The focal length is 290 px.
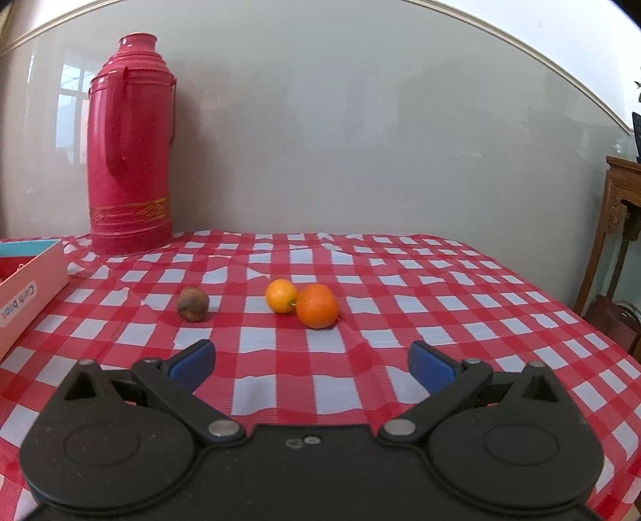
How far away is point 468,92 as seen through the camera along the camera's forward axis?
19.23 inches

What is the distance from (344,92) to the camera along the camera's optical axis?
47.4 centimetres

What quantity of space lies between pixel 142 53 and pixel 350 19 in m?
0.382

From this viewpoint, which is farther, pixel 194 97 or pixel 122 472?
pixel 194 97

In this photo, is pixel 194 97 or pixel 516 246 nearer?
pixel 194 97

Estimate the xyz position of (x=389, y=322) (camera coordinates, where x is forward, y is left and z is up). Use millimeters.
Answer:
(273, -73, -48)

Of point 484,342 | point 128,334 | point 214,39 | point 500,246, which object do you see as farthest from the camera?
point 500,246

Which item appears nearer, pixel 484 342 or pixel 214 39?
pixel 484 342

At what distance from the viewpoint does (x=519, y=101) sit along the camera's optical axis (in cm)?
49.9

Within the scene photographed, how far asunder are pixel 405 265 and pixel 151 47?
1.736 ft

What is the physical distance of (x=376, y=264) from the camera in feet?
1.352

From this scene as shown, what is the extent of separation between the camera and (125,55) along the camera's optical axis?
28.6 cm

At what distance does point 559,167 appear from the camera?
0.569m

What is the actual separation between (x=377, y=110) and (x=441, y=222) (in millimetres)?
266

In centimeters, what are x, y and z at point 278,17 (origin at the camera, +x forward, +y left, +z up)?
(40.1, 6.4, 47.4)

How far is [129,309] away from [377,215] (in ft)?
1.517

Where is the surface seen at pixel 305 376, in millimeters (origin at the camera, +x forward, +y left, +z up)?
(199, 5, -72)

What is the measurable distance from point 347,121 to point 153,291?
1.409ft

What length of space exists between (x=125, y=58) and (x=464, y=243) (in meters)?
0.739

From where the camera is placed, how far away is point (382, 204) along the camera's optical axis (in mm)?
559

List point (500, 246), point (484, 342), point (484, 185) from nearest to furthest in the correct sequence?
point (484, 342)
point (484, 185)
point (500, 246)

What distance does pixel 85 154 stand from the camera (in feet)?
1.434

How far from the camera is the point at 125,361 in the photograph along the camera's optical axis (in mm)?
189
